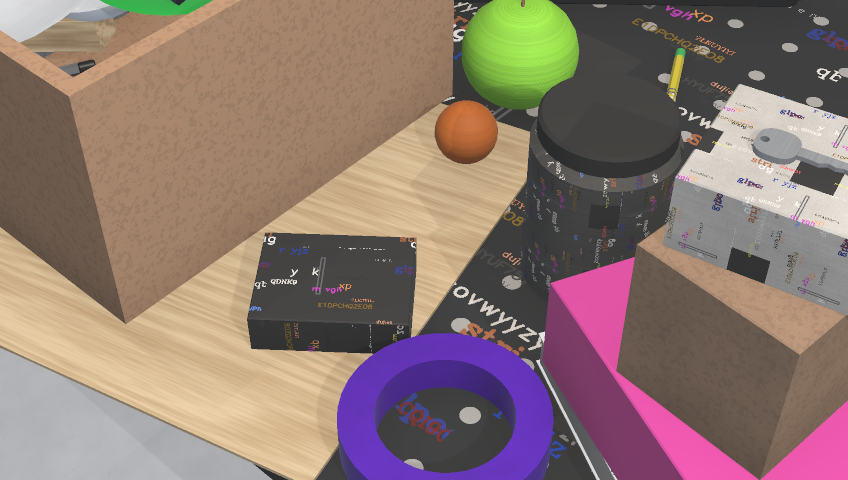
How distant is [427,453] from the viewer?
67.6 centimetres

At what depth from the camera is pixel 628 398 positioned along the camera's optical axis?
591 millimetres

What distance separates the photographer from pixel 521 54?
84.0cm

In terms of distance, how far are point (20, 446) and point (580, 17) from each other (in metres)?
0.903

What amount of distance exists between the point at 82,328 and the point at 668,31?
19.76 inches

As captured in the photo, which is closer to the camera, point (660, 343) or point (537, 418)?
point (660, 343)

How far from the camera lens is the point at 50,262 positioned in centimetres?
77.3

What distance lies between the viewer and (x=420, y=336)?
70.2 centimetres

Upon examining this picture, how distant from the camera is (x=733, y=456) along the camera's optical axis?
1.844ft

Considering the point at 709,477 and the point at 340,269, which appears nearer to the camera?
the point at 709,477

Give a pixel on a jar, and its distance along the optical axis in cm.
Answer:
[597,174], 66.9 cm

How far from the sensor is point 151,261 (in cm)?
73.2

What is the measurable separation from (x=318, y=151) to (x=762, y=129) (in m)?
0.349

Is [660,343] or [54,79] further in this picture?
[54,79]

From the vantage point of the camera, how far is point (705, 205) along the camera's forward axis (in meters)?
0.513

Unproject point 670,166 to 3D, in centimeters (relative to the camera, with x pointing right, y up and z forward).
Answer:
(13.6, 4.0, 68.3)

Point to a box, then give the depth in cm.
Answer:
(332, 293), 72.2 cm

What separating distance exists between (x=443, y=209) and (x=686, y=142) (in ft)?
0.607

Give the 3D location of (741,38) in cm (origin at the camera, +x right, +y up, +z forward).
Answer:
(24.5, 15.6, 95.8)
